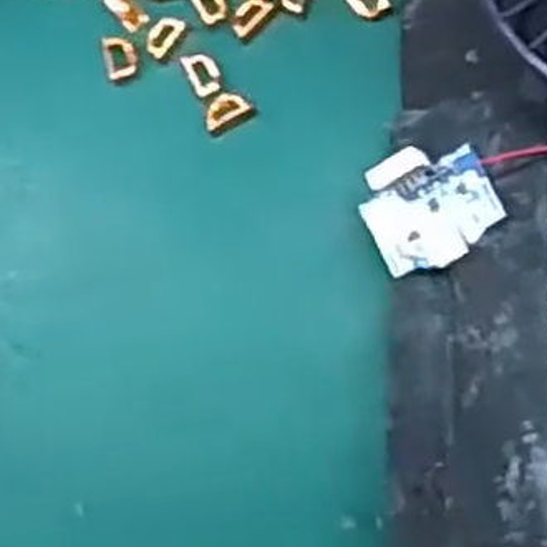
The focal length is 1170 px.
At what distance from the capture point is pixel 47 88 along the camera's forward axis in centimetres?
32.2

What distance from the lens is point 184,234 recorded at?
1.026 feet

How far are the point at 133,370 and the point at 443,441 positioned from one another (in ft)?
0.284

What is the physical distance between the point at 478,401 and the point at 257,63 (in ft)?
0.361

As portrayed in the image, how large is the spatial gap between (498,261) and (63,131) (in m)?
0.124

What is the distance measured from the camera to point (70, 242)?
0.318 metres

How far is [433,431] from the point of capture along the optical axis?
10.83 inches

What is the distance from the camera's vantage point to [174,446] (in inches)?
12.31

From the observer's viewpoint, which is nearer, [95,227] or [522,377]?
[522,377]

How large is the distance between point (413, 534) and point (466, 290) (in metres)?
0.058

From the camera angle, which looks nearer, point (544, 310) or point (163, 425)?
point (544, 310)

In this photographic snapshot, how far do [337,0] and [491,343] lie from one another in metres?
0.105

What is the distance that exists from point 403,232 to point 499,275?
2.5cm

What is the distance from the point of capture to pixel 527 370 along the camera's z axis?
264 millimetres

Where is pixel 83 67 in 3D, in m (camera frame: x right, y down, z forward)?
(-0.050, -0.055, 0.320)

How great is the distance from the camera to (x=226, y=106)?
311 millimetres

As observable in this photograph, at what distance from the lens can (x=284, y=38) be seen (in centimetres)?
31.2

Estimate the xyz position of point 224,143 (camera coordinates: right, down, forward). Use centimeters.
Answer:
(-1.3, -3.5, 31.3)

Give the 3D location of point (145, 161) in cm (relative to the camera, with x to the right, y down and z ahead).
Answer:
(-3.4, -3.0, 31.6)

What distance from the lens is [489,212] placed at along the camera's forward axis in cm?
26.6
